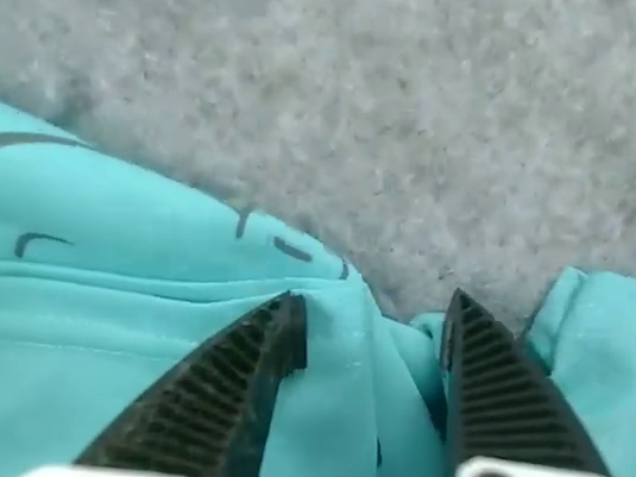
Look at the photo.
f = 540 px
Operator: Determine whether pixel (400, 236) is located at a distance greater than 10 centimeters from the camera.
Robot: yes
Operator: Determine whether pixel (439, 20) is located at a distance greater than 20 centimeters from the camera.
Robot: no
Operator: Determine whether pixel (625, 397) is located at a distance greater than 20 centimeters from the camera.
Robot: no
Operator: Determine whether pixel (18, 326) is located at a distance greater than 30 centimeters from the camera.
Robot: no
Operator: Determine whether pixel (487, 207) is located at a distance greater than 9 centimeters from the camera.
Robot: yes
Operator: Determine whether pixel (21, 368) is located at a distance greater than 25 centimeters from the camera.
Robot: no
